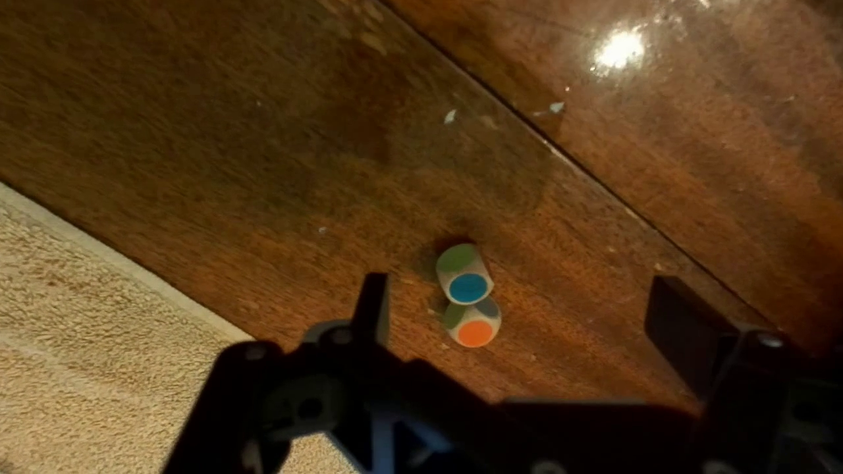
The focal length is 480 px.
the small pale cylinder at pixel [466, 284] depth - 203 millimeters
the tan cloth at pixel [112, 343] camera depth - 229 millimeters
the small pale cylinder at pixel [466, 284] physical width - 20 millimeters
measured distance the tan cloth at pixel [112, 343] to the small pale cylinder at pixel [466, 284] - 170 millimeters
